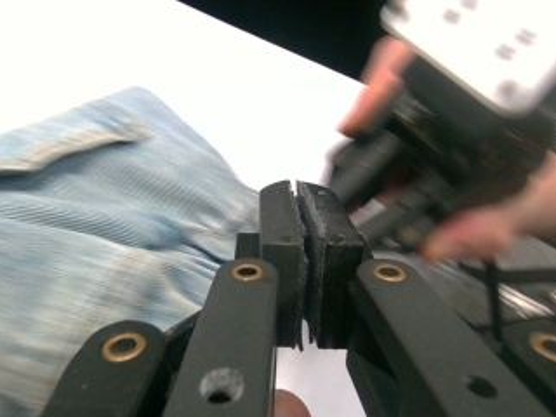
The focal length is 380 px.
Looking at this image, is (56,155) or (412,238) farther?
(56,155)

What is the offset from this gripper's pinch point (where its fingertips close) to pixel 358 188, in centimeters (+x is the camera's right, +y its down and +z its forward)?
(3.3, -1.1, 6.3)

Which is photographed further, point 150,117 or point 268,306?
point 150,117

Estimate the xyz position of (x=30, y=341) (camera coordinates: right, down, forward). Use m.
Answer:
(-0.111, 0.060, 0.161)

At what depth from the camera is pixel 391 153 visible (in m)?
0.17

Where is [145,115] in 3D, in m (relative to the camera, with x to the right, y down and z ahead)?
(-0.098, -0.068, 0.271)

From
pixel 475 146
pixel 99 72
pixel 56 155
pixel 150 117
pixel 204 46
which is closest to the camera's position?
pixel 475 146

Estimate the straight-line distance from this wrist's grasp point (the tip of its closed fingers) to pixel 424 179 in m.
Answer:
0.08

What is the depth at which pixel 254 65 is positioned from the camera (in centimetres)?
40.4

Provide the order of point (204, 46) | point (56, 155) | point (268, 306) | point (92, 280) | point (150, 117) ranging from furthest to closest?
point (204, 46)
point (150, 117)
point (56, 155)
point (92, 280)
point (268, 306)

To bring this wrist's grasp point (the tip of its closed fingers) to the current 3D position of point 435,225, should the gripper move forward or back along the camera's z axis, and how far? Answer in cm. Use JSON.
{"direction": "forward", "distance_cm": 5.1}

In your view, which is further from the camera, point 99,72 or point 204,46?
point 204,46

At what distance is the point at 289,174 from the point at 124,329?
0.786ft

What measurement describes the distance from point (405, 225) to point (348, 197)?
2.7 cm

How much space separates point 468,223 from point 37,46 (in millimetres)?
358

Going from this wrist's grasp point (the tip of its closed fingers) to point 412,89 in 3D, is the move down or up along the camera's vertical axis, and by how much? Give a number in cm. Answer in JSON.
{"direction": "up", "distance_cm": 5.3}

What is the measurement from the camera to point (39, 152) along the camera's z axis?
22.1cm

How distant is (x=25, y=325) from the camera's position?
164mm

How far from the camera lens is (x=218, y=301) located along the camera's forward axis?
65 mm

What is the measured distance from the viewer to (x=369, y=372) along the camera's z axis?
0.07m

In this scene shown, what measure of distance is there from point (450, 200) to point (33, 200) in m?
0.21

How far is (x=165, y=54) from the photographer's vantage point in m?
0.37

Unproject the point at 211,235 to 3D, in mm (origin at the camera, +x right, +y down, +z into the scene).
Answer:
(-41, 17, 231)

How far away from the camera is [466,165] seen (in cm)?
15.8

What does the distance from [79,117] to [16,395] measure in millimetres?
174

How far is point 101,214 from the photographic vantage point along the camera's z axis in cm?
21.0

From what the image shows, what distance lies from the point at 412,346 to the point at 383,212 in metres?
0.12
